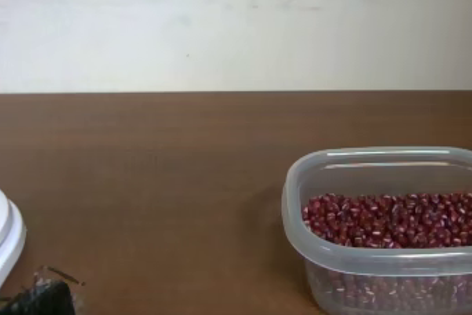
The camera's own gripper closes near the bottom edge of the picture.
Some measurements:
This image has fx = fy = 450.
| the beans at column 400, row 220 fingertip range | 237 millimetres. |
